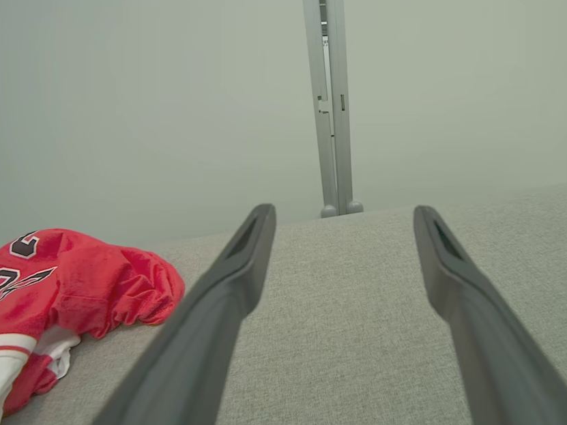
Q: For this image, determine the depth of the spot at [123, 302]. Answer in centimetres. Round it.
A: It's roughly 34 centimetres from the lens.
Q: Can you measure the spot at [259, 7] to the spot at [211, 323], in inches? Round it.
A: Estimated: 28 inches.
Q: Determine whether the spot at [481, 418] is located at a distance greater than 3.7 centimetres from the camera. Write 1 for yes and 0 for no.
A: 1
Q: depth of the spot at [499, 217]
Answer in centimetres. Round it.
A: 41 centimetres or so.
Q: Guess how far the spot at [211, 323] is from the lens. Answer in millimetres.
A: Approximately 71 millimetres.
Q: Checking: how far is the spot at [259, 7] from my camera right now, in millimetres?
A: I'd say 636 millimetres.
